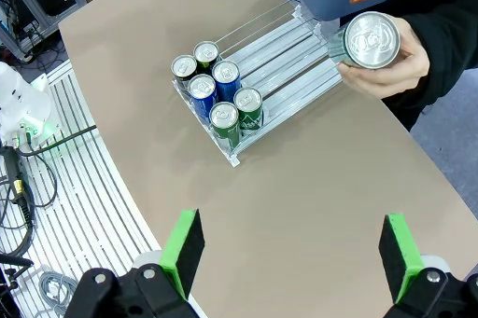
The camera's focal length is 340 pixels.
> Is the blue can located at column 202, row 85 too wide to fit in the gripper, which opens to 0.8 in?
yes
> In camera-relative terms, what left/right, up/down and forward/back movement carries the green can located at column 224, row 113 to the position of the blue can located at column 202, row 85? (Unit: inches)
left by 1.8 in, then up by 2.1 in, then forward by 0.7 in
> Is the width of the green can located at column 224, row 113 larger than 0.9 in?
yes
